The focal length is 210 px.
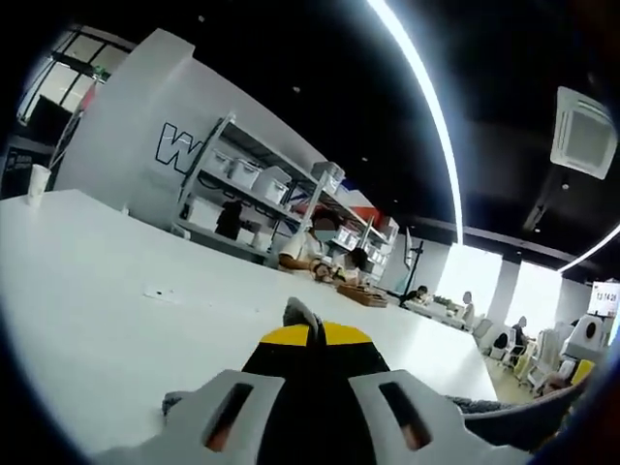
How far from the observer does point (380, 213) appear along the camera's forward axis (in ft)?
17.05

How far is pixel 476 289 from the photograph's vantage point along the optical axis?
13.560 ft

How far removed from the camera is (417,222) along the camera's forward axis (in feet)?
16.67

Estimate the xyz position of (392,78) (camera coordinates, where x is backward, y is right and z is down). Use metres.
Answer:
(-1.604, 0.846, -1.610)

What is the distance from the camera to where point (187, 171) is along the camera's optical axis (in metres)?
2.10

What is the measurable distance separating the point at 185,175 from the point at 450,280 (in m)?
6.38

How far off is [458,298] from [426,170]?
12.605ft

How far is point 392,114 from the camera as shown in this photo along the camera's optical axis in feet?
6.99

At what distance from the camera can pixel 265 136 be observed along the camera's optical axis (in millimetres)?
2704

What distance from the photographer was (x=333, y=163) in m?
2.85

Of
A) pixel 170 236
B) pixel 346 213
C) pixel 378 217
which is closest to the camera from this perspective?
pixel 170 236

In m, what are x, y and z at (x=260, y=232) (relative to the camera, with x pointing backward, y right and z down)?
(-2.530, -0.666, 0.024)

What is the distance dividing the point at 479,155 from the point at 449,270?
3.88 meters

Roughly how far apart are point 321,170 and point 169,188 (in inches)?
83.42

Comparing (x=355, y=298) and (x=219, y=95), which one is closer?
(x=355, y=298)

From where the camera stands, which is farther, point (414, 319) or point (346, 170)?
point (346, 170)

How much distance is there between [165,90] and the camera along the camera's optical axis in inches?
59.81
